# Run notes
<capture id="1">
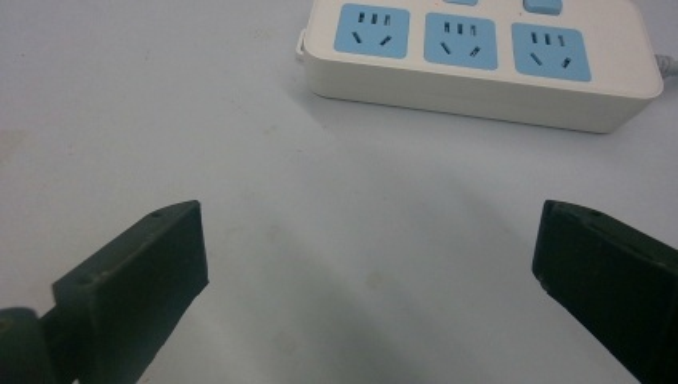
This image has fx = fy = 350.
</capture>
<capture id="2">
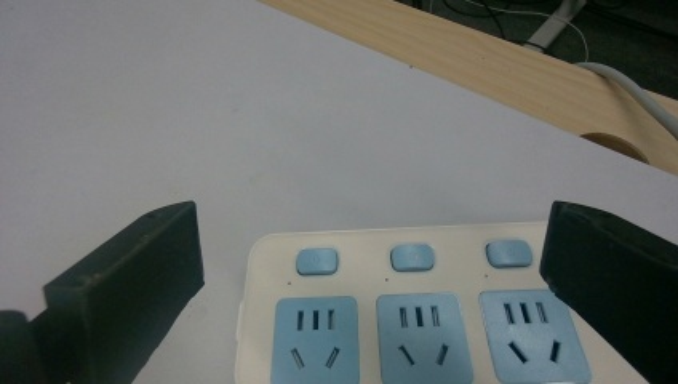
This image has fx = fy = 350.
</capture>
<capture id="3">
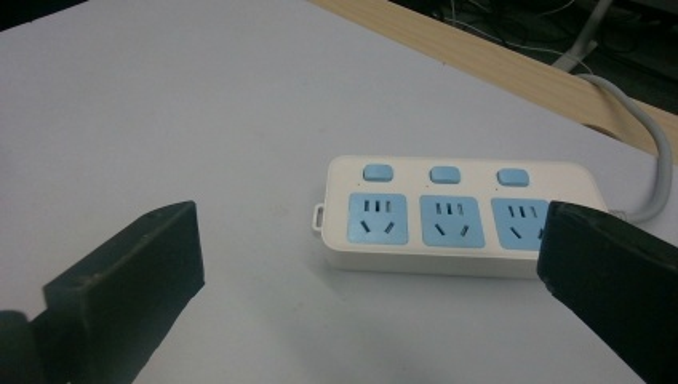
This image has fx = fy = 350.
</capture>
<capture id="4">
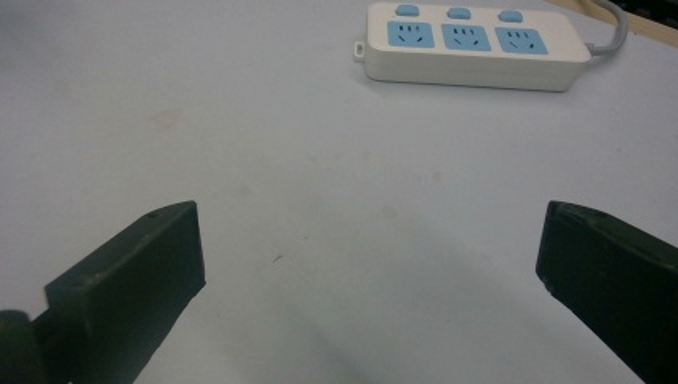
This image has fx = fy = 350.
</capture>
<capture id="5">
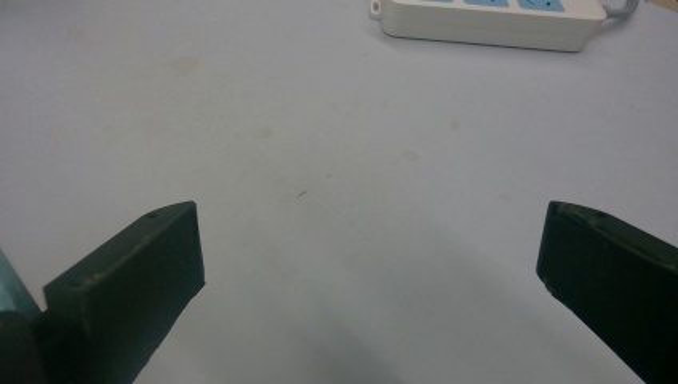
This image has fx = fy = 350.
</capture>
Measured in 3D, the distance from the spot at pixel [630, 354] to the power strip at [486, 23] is two hundred fifty-three millimetres.
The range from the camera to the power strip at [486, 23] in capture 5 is two hundred fifty-nine millimetres.
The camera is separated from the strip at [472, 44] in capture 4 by two hundred fifty-seven millimetres.
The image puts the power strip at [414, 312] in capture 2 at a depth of one hundred forty-one millimetres.
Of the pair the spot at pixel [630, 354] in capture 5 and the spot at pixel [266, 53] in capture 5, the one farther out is the spot at pixel [266, 53] in capture 5.
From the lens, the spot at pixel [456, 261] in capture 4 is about one hundred ninety-one millimetres away.
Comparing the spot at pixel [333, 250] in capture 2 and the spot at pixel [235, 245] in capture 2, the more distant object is the spot at pixel [235, 245] in capture 2.
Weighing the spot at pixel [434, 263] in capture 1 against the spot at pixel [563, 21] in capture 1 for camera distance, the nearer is the spot at pixel [434, 263] in capture 1.
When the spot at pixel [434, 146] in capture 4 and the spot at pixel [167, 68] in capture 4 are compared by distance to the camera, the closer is the spot at pixel [434, 146] in capture 4.
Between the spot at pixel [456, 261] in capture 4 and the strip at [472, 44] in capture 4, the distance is one hundred sixty-six millimetres.
